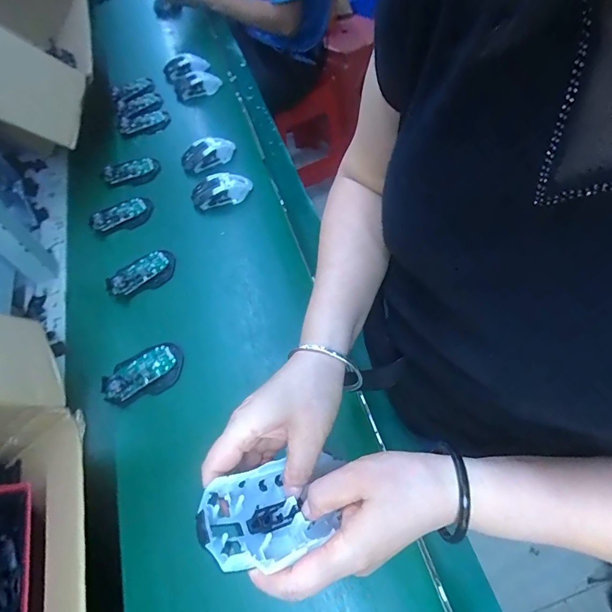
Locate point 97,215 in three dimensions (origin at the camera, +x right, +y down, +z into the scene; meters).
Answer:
(-0.387, -0.168, 0.715)

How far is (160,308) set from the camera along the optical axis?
2.046 feet

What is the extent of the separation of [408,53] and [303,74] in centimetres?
136.8

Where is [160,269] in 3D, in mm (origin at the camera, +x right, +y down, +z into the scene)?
(-251, -62, 664)

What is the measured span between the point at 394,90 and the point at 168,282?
1.644 feet

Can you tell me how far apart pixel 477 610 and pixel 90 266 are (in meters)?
0.736

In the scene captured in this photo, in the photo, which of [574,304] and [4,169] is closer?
[574,304]

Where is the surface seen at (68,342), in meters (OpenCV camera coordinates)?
(-0.377, 0.057, 0.610)

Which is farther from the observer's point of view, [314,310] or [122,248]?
[122,248]

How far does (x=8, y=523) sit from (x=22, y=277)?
0.409 meters

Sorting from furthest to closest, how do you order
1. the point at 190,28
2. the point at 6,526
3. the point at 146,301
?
the point at 190,28
the point at 146,301
the point at 6,526

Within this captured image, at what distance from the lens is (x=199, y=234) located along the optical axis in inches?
27.67

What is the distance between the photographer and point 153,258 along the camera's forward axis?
673 millimetres

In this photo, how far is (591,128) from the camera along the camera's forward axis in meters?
0.162

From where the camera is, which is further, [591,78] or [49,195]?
[49,195]

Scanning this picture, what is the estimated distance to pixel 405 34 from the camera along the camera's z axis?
22.8cm

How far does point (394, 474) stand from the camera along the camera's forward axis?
0.238 meters

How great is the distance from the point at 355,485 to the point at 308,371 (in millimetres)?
80

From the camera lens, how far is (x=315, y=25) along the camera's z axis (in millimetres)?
1228

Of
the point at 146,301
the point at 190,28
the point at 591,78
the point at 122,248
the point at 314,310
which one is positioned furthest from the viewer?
the point at 190,28

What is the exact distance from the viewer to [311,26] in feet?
3.990

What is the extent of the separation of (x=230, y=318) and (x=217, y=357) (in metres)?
0.068

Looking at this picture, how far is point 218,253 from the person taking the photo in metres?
0.678
